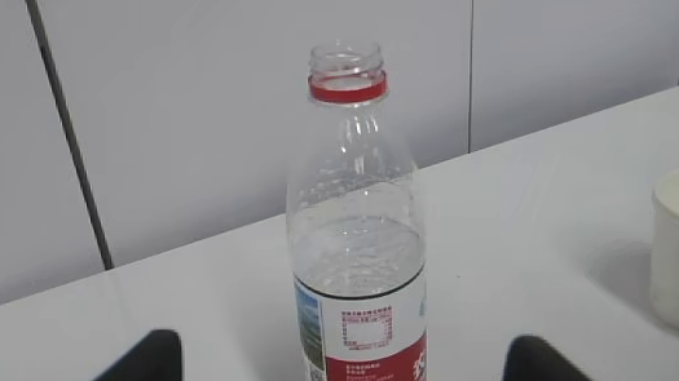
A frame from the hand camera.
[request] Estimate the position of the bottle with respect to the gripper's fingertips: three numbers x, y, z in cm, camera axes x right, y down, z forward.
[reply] (0.5, -2.4, 12.9)
